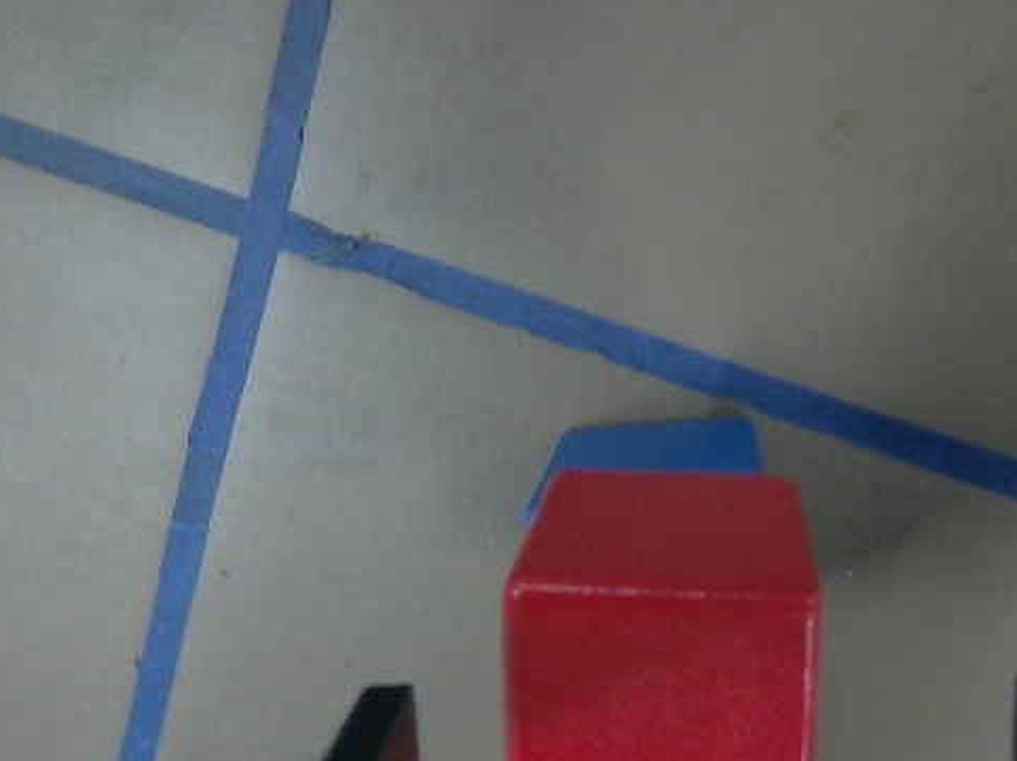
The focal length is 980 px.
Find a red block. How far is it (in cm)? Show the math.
Location: (662, 590)
Opposite edges: (506, 659), (817, 666)
Span in pixels = √((817 − 506)² + (666 − 659)²) = 311 px
Physical span ≈ 4.7 cm
Depth = focal length × physical span / span in pixels = 980 × 4.7 / 311 = 14.8 cm
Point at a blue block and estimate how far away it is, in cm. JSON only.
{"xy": [709, 442], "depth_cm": 22.7}
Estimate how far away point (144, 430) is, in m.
0.26
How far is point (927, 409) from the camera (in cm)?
24.0
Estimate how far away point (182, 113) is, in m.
0.23
